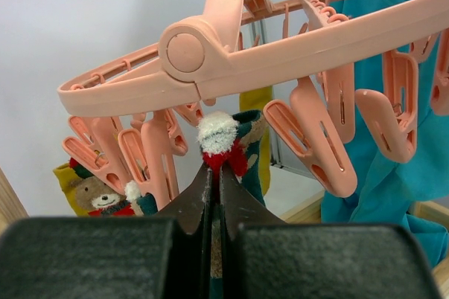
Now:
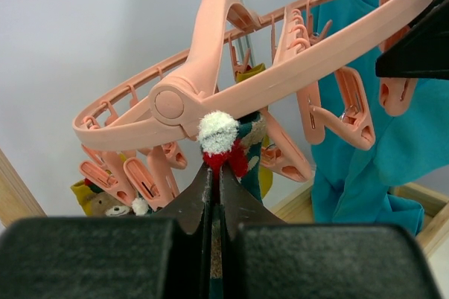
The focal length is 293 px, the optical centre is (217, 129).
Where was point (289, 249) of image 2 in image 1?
on the gripper
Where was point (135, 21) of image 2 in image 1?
[148, 8]
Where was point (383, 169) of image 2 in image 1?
[406, 180]
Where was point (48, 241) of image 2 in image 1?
on the gripper
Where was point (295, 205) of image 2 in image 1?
[304, 216]
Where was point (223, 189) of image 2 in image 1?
on the gripper
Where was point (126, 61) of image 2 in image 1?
[134, 48]
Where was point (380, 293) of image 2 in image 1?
on the gripper
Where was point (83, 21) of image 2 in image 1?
[93, 2]
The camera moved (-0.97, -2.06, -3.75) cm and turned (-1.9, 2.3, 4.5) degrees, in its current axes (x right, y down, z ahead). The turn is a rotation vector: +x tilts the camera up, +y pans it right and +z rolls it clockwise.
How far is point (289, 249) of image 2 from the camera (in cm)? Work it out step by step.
Match in image 1: it moves with the camera, so can't triangulate
Depth: about 3.3 cm
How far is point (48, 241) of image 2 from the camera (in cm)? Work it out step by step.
Match in image 1: it moves with the camera, so can't triangulate
Depth: about 3.3 cm
